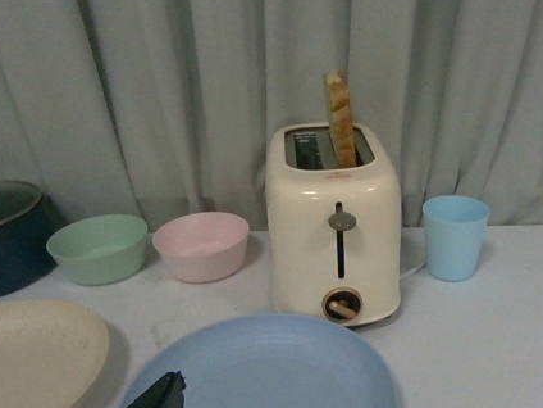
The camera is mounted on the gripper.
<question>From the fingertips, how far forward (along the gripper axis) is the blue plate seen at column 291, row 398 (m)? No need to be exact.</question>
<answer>I'd say 0.25 meters.</answer>
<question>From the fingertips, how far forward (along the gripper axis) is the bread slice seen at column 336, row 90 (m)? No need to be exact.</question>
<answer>I'd say 0.44 meters.</answer>
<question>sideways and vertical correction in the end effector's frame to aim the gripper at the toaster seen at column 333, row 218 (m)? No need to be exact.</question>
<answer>In the gripper frame, pointing the fingers straight at the toaster seen at column 333, row 218 calls for a shift of 0.01 meters left and 0.12 meters down.</answer>
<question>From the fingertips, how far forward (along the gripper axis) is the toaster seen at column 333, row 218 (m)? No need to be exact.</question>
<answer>I'd say 0.33 meters.</answer>
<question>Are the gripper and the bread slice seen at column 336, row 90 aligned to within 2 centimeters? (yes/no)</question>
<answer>No.</answer>
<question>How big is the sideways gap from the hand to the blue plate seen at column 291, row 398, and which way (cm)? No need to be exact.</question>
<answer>Roughly 4 centimeters left for the blue plate seen at column 291, row 398.</answer>
